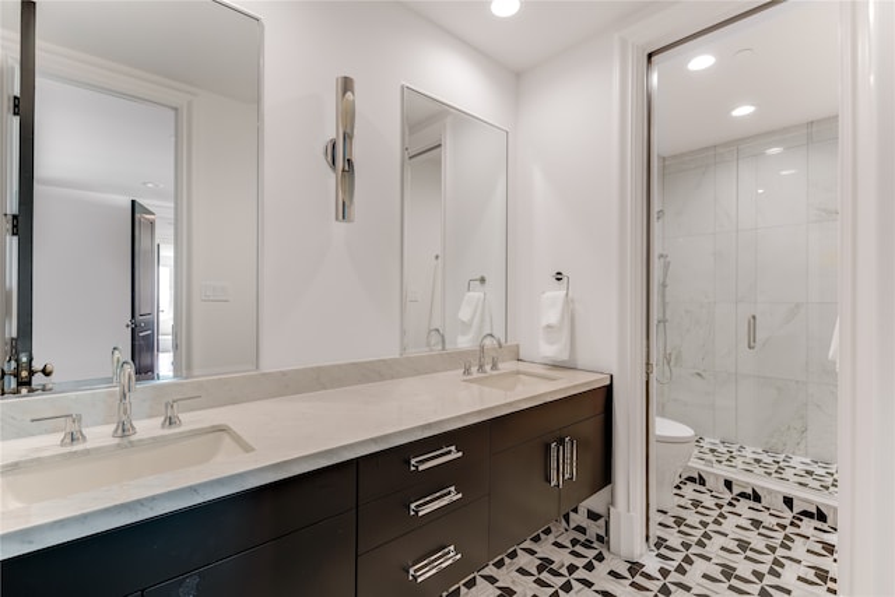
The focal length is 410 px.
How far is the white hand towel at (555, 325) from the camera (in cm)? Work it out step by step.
Edge pixels: (555, 290), (555, 360)
True size ≈ 35.6 cm
Size in pixels = 360 - 290 = 70 px
Depth = focal length × true size / size in pixels = 410 × 35.6 / 70 = 208.5 cm
